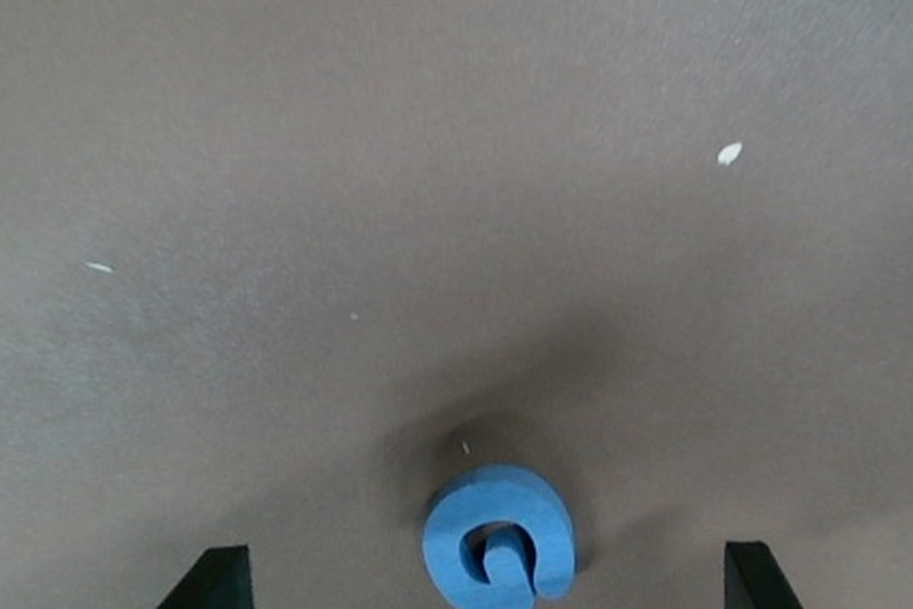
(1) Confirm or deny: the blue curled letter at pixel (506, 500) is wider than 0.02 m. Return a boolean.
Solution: True
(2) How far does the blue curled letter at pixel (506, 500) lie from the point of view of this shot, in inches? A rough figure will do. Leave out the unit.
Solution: 7
